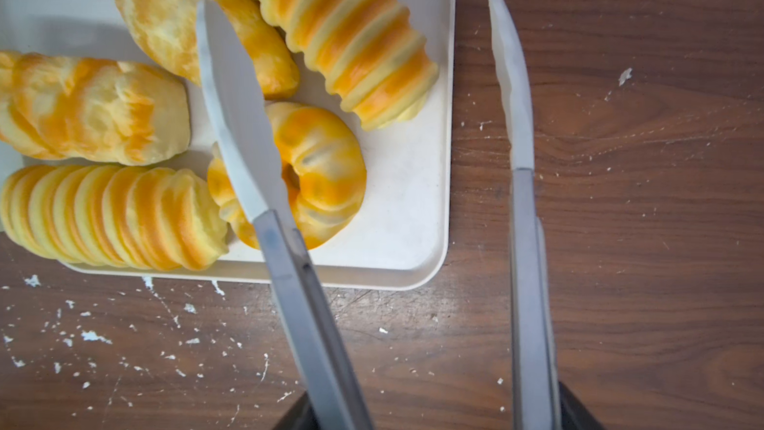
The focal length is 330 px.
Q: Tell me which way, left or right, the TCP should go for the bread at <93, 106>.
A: left
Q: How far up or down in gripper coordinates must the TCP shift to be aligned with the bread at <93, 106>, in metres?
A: 0.053 up
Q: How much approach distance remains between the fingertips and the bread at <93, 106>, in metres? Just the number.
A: 0.147
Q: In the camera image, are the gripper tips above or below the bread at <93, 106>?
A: below
